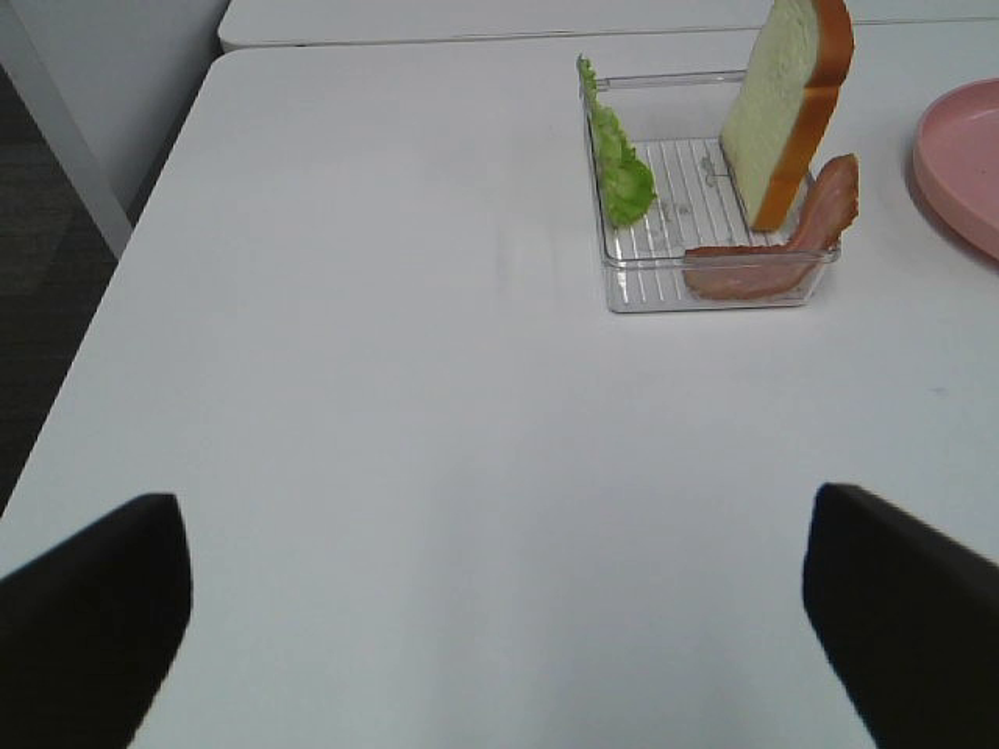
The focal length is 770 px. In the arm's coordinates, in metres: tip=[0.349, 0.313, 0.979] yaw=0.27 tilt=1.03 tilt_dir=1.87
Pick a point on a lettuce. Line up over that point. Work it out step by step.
Lettuce: at (623, 164)
Where the gripper would land: below the image
Gap right in the image ≈ 0.080 m
Gap up in the image ≈ 0.360 m
Image right, in the arm's axes = (cos(yaw), sin(yaw)) = (cos(0.27), sin(0.27)) = (0.964, 0.267)
Image up, in the arm's axes = (-sin(yaw), cos(yaw)) = (-0.267, 0.964)
Move = gap right × image right + gap up × image up = 0.080 × (0.964, 0.267) + 0.360 × (-0.267, 0.964) = (-0.019, 0.368) m
New position = tip + move = (0.349, 0.313) + (-0.019, 0.368) = (0.330, 0.681) m
Distance to move = √((-0.019)² + 0.368²) = 0.368 m
Lined up before moving (within 0.02 m)? 0.368 ≥ 0.02, so no
